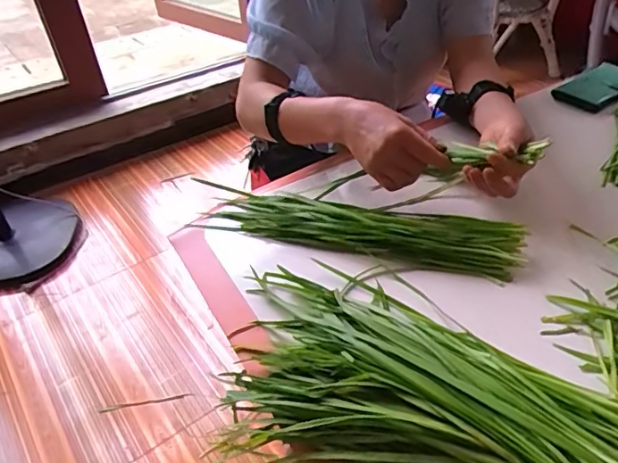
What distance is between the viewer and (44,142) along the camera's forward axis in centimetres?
186.3

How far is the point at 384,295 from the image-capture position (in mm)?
512

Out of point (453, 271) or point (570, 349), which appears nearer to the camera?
point (570, 349)

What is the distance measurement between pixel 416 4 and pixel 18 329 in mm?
1313

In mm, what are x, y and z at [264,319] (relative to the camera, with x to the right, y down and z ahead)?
(-42, 85, 508)

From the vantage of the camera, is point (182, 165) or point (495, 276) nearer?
point (495, 276)

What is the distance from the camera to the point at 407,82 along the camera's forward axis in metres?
0.91

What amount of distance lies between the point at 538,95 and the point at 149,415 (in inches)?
42.34

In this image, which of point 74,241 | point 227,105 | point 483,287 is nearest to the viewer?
point 483,287

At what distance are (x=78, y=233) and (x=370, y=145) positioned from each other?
1.40 meters

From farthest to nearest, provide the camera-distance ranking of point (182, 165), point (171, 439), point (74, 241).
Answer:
1. point (182, 165)
2. point (74, 241)
3. point (171, 439)

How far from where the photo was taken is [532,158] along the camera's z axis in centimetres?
56.3

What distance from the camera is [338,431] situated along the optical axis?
40.0cm

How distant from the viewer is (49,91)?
1.99m

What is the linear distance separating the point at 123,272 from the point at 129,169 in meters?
0.52

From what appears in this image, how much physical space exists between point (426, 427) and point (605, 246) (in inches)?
12.49

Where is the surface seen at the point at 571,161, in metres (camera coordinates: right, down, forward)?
(0.347, -0.092, 0.671)

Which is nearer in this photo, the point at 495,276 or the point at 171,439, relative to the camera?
the point at 495,276

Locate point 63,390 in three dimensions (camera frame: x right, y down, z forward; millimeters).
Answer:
(-596, 387, 1321)

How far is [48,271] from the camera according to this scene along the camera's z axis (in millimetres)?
1620

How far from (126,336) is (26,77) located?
1.68 metres

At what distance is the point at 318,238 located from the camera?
574 mm

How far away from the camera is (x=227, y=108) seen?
7.155 feet
